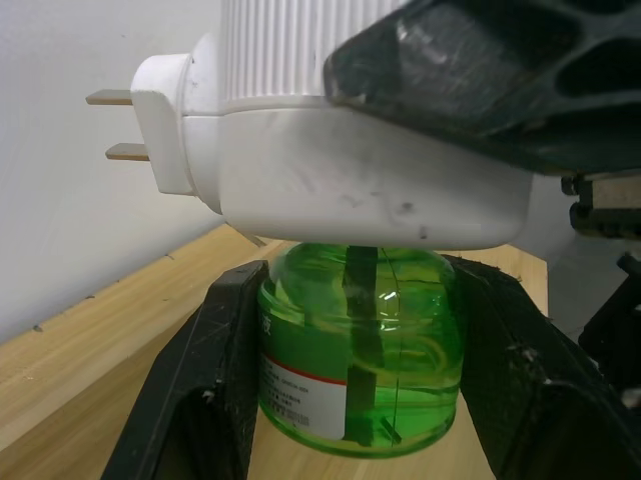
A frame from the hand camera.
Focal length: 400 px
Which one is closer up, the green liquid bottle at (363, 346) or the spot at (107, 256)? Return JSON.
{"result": "green liquid bottle at (363, 346)"}
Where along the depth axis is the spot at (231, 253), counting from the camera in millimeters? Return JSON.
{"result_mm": 322}
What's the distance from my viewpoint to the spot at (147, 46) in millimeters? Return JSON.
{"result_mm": 224}
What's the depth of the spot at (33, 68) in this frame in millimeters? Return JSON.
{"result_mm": 178}
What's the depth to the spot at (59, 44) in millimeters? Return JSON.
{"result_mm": 184}
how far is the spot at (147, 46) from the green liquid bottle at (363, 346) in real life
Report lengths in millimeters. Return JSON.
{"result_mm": 229}
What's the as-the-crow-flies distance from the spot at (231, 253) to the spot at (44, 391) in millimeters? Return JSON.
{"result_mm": 156}
